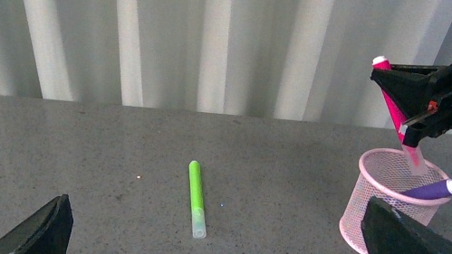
Left or right of the claw is the pink pen at pixel (413, 155)? right
Camera distance of the pink pen at pixel (413, 155)? Don't use digits. thirty-seven centimetres
